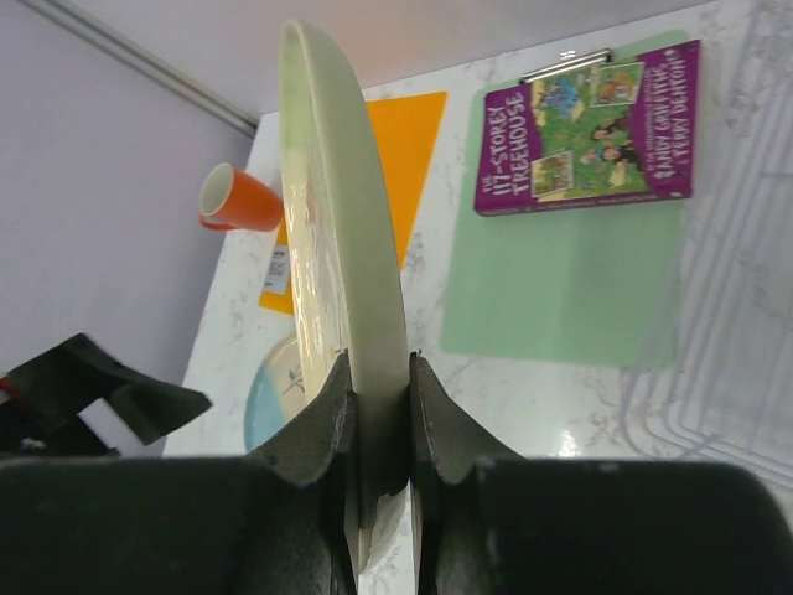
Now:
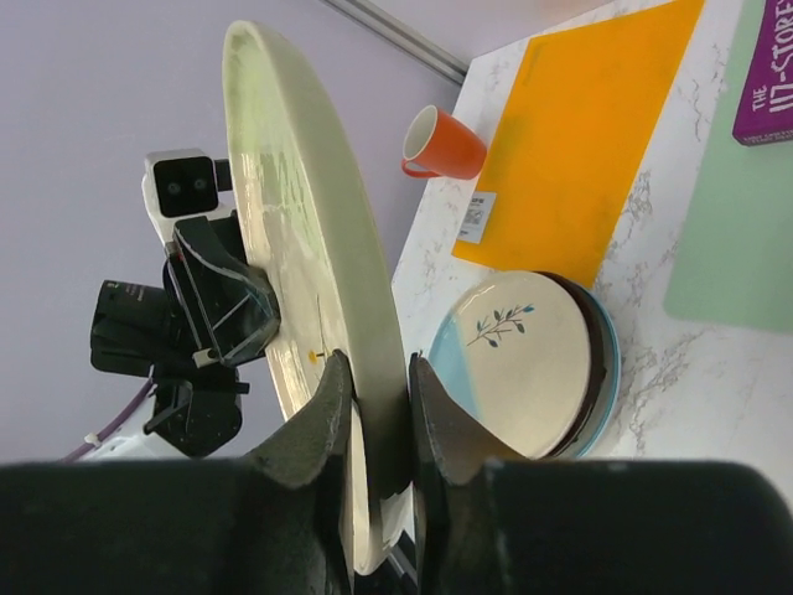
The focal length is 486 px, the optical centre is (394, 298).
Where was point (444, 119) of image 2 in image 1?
[240, 177]
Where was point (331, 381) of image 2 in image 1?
on the gripper
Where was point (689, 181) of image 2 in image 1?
[449, 242]
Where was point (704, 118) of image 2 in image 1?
[454, 192]
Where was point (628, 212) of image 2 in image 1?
[408, 266]
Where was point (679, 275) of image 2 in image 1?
[449, 318]
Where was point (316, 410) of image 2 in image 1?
on the gripper
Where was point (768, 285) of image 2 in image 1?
[507, 324]
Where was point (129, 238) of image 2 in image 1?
out of view
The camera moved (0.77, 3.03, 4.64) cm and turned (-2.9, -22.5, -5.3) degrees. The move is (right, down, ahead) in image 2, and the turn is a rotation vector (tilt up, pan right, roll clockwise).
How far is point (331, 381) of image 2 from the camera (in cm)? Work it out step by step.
Match in image 1: it moves with the camera, so can't triangulate
Depth ~ 11.8 cm
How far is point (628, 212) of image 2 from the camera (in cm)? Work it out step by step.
Match in image 1: (408, 266)
Lens distortion: small
Corrected for the turn = (408, 266) rotated by (2.9, 22.5, 5.3) degrees = (617, 248)
Parallax in y = 248 - 212 = 36 px
Pixels from centre = 248 - 298 = -50 px
Depth = (focal length * move down - pixels from centre * move ahead) / parallax = (486 * 3.03 - (-50) * 4.64) / 36 = (1472.58 - (-232)) / 36 = 1704.58 / 36 = 47.3 cm
